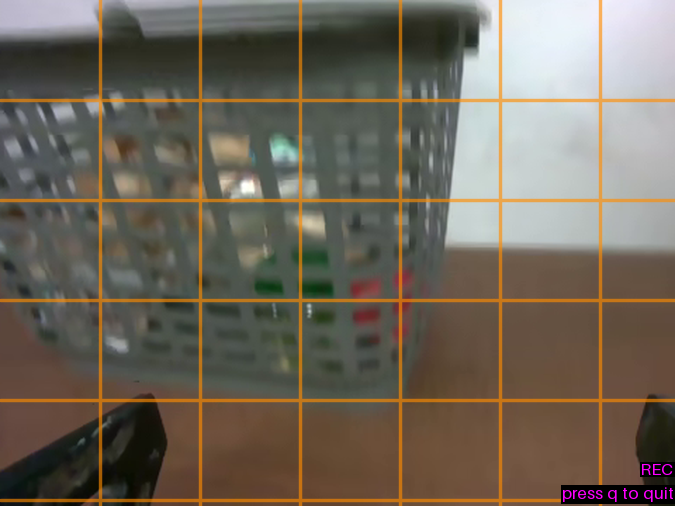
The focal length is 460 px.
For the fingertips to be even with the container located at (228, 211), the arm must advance 186 mm.
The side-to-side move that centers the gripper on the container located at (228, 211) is 107 mm to the left.
